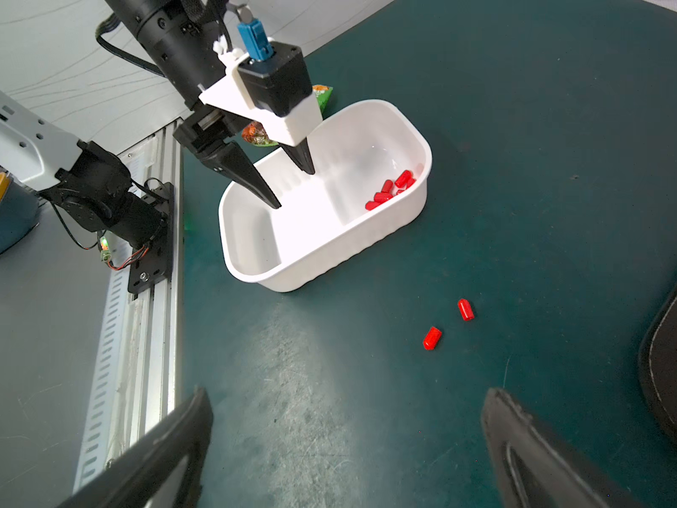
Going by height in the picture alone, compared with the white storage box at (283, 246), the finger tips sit lower.
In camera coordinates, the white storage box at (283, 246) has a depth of 15.3 in.
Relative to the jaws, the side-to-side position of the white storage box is 3.2 in left.
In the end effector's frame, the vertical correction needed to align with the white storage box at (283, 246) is 3.3 in down.
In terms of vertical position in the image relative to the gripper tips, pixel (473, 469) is further down.
